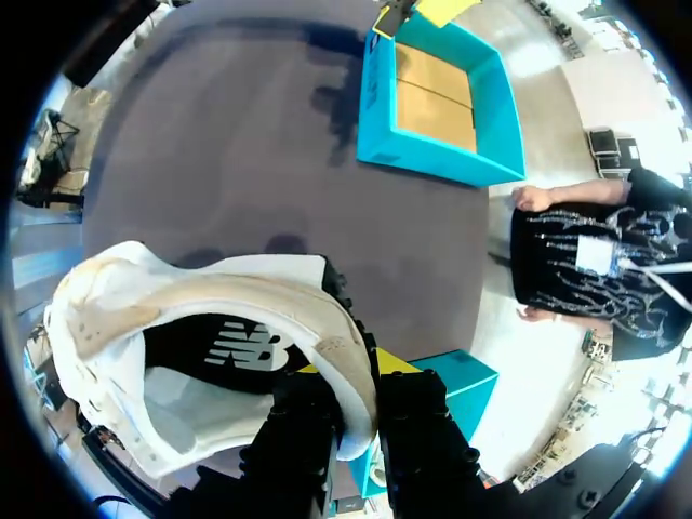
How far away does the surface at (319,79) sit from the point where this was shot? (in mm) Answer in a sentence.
Measured from the camera, the surface at (319,79) is 326 mm away.
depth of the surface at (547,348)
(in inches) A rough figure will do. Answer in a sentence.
In camera coordinates, the surface at (547,348) has a depth of 88 in.
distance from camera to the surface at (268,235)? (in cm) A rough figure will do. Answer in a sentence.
From where the picture was taken, the surface at (268,235) is about 35 cm away.
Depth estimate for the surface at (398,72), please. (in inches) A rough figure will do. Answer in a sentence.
From the viewpoint of this photo, the surface at (398,72) is 14 in away.
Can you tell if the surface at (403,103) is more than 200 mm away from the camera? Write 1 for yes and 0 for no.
1
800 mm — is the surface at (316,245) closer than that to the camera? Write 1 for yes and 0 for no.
1
